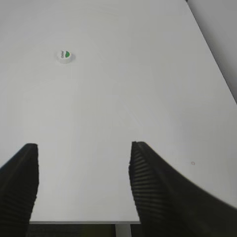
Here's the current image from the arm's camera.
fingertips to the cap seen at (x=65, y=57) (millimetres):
408
